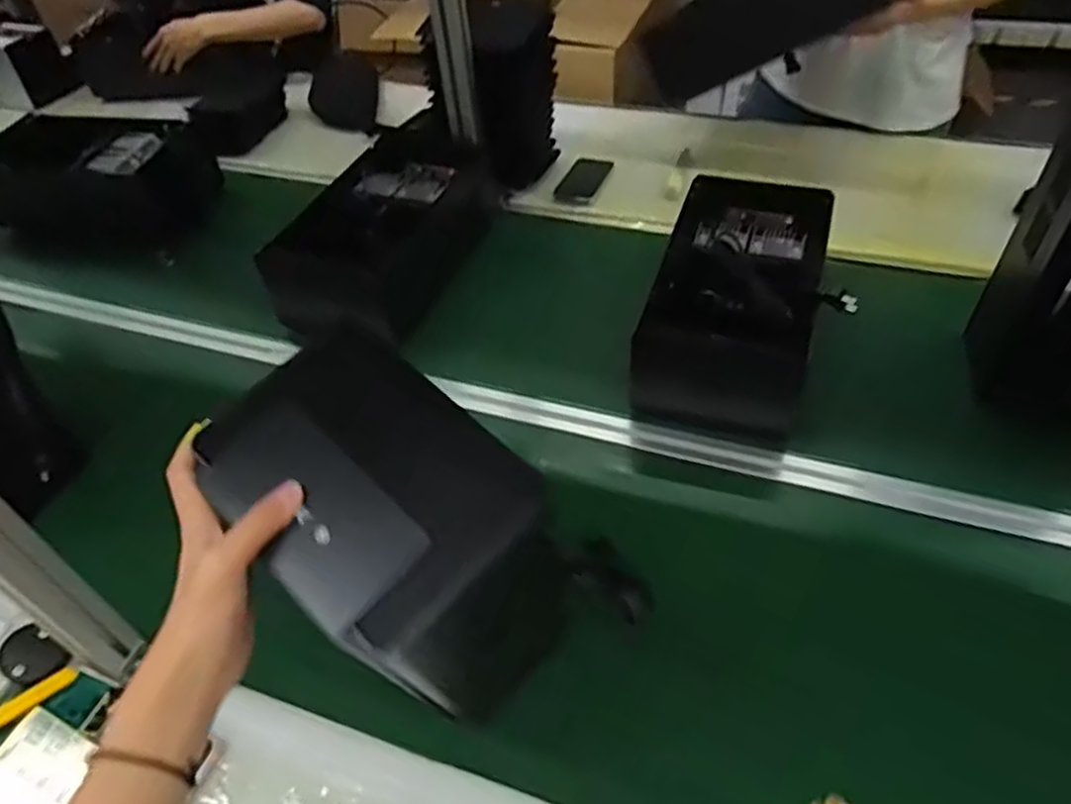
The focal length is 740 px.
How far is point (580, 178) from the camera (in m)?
1.289
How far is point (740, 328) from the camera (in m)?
0.892
